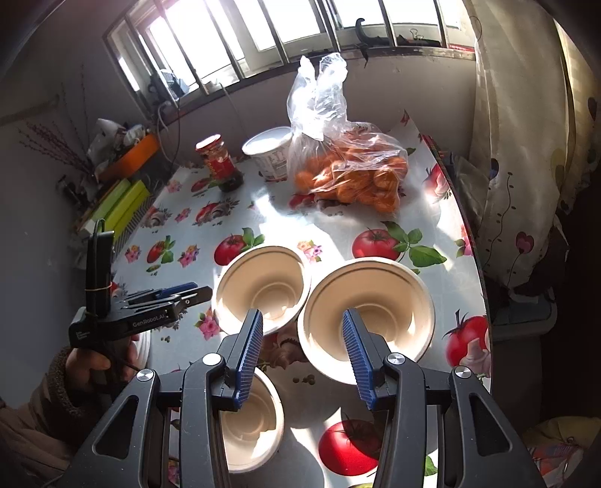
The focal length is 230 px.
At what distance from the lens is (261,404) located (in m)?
0.213

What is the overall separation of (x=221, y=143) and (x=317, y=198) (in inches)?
10.33

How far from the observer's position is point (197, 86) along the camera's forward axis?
553 millimetres

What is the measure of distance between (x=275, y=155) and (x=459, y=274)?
39.3 centimetres

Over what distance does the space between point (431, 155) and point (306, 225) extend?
10.17 inches

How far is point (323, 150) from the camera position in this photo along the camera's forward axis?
14.18 inches

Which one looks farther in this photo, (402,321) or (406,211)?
(406,211)

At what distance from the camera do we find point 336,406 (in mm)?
205

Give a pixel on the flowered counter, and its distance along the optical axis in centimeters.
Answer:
(432, 225), 29.6 centimeters

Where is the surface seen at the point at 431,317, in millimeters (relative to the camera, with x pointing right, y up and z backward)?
(119, -56, -181)

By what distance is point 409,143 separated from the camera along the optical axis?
0.403 meters

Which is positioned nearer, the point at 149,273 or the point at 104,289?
the point at 104,289

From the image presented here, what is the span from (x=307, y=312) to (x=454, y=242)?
21.2 centimetres

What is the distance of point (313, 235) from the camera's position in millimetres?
361

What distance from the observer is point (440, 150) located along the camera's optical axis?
43.2cm

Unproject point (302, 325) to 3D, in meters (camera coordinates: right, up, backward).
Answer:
(0.003, -0.068, -0.219)

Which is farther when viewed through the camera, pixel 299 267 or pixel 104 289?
pixel 299 267

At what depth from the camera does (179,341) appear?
0.316m
